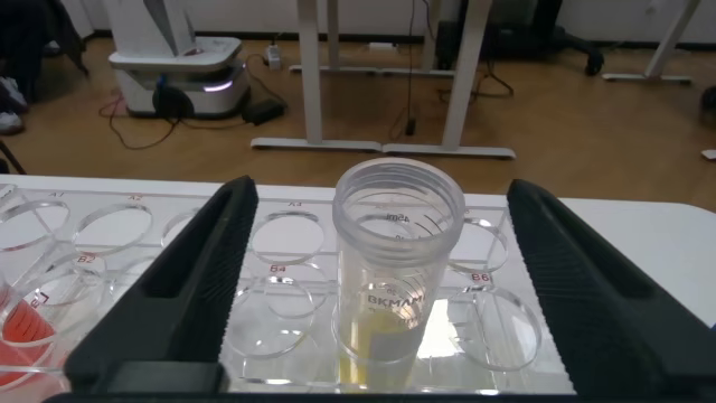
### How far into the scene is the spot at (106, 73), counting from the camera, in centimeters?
About 232.1 centimeters from the camera.

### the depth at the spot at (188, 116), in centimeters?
The depth is 185.2 centimeters.

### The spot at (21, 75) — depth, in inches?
Approximately 73.9 inches.

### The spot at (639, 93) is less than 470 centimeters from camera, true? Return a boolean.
True

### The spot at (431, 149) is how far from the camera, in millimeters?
About 1615 millimeters.

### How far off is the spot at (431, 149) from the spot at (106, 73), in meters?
Around 2.151 meters, point to point.

